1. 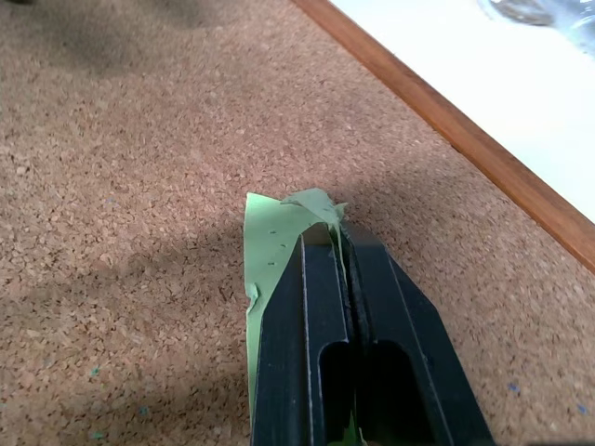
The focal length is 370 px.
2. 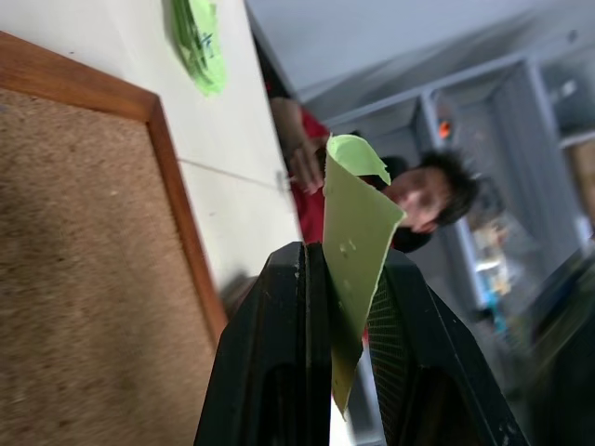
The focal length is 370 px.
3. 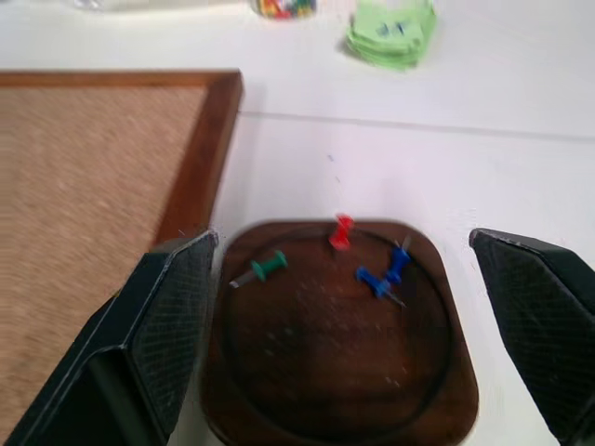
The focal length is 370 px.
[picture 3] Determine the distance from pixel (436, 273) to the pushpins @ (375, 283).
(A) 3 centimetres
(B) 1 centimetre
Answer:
(A) 3 centimetres
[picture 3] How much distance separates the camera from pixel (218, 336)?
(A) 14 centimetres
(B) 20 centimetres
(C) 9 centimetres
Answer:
(A) 14 centimetres
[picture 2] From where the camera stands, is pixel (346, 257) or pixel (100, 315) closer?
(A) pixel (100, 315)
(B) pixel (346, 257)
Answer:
(B) pixel (346, 257)
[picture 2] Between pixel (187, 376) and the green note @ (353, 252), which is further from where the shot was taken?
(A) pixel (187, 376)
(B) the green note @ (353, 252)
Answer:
(A) pixel (187, 376)
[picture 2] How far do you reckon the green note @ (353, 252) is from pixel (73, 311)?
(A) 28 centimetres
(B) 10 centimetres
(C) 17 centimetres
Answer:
(B) 10 centimetres
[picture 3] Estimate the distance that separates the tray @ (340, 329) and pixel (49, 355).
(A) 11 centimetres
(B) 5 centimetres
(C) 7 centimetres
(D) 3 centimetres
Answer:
(A) 11 centimetres
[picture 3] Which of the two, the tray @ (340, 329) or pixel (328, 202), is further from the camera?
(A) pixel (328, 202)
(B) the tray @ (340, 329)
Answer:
(A) pixel (328, 202)
